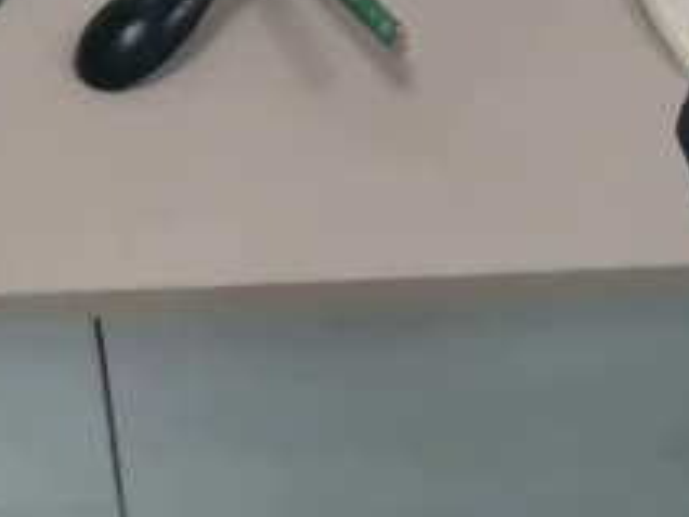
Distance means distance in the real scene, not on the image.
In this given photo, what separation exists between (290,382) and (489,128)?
0.450ft

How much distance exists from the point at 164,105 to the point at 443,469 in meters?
0.27

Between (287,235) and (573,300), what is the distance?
4.17 inches

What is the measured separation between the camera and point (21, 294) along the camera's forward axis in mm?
355

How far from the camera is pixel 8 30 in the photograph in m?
0.43

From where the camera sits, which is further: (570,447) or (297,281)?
(570,447)

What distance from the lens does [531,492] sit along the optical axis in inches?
24.73

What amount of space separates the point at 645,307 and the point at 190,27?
8.39 inches

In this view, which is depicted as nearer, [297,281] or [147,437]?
[297,281]

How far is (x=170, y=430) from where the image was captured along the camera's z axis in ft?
1.61

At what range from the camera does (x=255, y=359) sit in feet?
1.44

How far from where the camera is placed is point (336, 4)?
45.5 centimetres

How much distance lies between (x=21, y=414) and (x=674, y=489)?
1.264 ft

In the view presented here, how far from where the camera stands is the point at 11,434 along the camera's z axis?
1.556 ft

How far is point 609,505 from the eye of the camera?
0.67 metres

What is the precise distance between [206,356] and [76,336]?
5.6 cm

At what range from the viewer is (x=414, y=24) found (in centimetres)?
45.3

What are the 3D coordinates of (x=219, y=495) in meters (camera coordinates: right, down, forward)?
(-0.068, 0.124, 0.574)

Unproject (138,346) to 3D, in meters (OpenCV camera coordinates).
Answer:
(-0.082, 0.034, 0.417)

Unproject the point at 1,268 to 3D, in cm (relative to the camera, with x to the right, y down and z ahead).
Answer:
(-11.9, 0.3, 36.0)
